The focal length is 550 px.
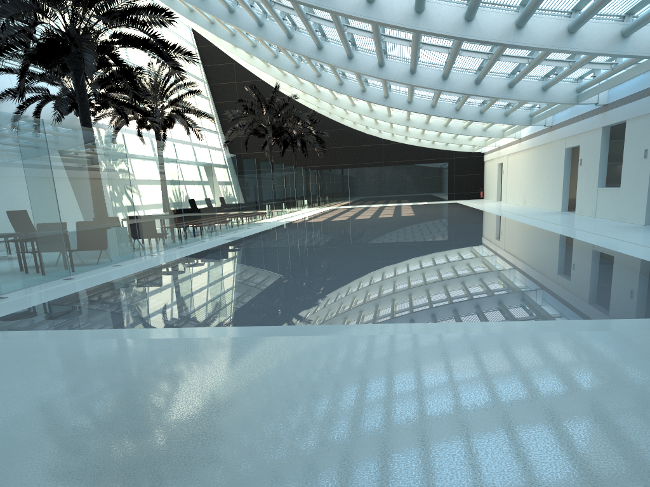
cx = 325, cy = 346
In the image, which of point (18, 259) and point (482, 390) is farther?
point (18, 259)

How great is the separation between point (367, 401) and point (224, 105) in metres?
42.5

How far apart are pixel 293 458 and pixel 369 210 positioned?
30.6 meters

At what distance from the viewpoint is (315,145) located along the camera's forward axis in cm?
4097

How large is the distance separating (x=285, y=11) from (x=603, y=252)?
9763 mm

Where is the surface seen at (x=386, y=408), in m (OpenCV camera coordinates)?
(0.36, 0.37, 3.28)

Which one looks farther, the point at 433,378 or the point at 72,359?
the point at 72,359

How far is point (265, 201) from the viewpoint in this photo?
80.1ft

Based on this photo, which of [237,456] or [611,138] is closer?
[237,456]

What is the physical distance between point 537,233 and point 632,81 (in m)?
4.77

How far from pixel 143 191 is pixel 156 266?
2.68m

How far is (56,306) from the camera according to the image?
735cm

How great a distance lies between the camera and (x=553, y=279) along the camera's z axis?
24.2 feet

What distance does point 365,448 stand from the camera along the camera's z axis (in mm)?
2781

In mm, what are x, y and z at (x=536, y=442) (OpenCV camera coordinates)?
(1046, 479, 2743)

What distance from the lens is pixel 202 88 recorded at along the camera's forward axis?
39.2 meters

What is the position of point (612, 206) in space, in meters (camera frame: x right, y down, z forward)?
(8.18, -3.99, 15.76)

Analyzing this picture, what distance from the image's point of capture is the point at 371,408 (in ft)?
10.8

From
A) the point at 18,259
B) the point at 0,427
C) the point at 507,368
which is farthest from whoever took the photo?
the point at 18,259

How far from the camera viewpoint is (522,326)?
5.03m

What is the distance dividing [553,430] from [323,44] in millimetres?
16600

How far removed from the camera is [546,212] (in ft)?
69.3

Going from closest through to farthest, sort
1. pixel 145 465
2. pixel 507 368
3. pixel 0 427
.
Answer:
1. pixel 145 465
2. pixel 0 427
3. pixel 507 368
